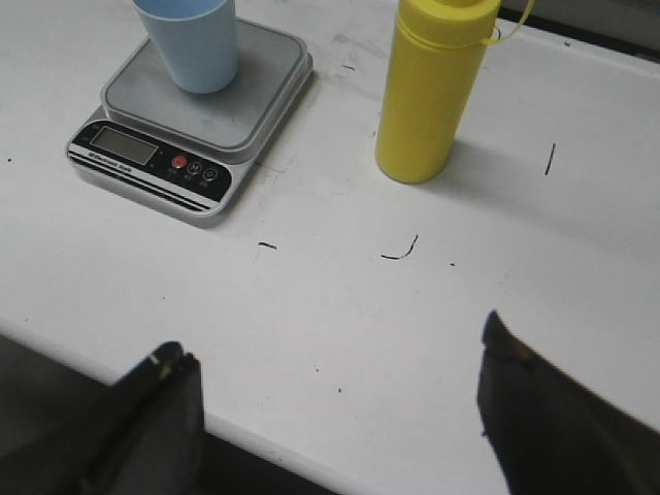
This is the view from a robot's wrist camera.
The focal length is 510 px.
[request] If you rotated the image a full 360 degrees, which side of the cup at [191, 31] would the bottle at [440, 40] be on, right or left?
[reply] Right.
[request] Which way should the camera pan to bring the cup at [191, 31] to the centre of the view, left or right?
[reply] Left.
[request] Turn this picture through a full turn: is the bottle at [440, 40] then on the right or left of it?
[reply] Right.
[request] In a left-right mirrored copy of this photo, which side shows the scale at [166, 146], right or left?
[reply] Right.
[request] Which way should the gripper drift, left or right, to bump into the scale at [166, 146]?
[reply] Left.
